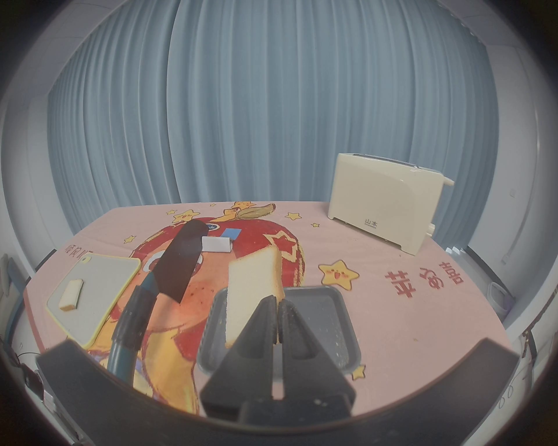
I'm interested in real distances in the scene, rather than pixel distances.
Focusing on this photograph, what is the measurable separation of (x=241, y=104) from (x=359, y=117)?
67.4 centimetres

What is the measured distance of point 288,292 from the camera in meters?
0.18

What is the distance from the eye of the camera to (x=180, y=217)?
1.277 ft

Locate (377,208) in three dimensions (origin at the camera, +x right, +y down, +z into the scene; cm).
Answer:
(19.2, -3.1, 26.5)

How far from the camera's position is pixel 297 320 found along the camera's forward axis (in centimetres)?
6.7

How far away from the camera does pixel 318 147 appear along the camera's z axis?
81.3 centimetres

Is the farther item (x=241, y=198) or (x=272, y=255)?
(x=241, y=198)

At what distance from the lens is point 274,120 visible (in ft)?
2.41

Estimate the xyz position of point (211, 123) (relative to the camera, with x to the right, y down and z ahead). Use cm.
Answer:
(-40.8, -60.6, 76.5)

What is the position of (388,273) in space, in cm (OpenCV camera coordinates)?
(17.5, 8.0, 20.5)

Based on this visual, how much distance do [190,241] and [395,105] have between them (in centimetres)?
118.0

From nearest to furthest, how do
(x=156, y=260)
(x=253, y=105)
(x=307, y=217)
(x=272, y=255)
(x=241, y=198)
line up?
(x=272, y=255) < (x=156, y=260) < (x=307, y=217) < (x=253, y=105) < (x=241, y=198)

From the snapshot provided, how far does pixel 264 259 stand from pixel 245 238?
7.36 inches

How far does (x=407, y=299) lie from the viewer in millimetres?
159

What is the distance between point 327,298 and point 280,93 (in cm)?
93.1

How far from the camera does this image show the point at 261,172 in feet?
2.89

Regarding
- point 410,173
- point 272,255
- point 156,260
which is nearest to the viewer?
point 272,255

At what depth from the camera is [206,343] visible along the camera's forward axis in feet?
0.39

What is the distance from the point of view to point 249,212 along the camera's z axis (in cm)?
40.1

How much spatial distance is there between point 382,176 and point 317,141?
68.2 cm

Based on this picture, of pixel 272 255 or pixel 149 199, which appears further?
pixel 149 199

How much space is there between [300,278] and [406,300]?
15.9 cm

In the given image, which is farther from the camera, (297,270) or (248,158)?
(248,158)
